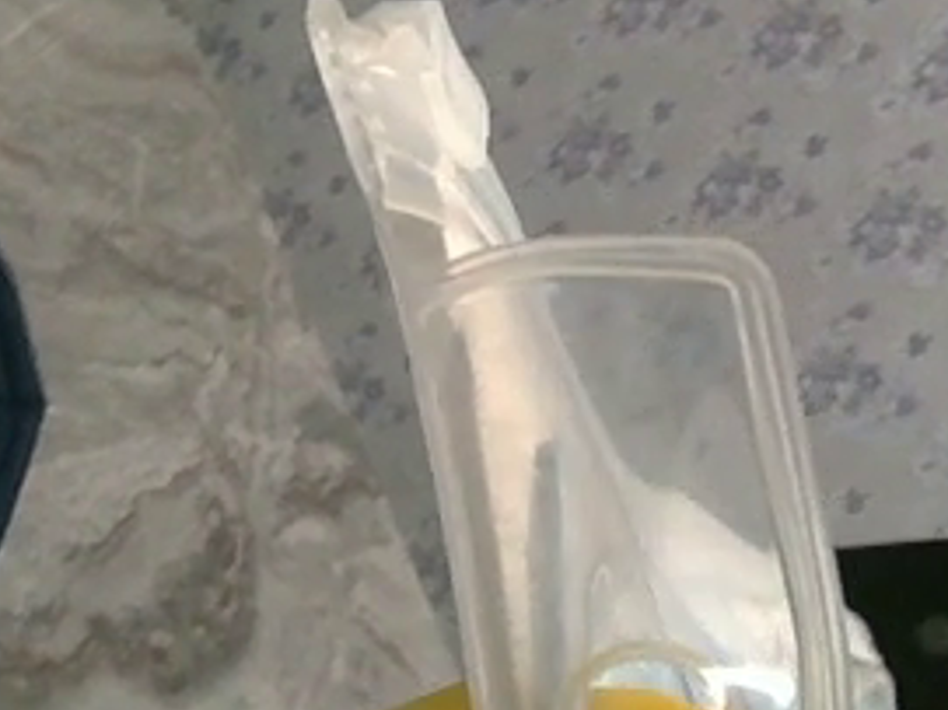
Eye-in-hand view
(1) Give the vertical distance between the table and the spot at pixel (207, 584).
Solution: Its height is 0.0 inches.
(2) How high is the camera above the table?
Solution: It's 13.2 inches up.
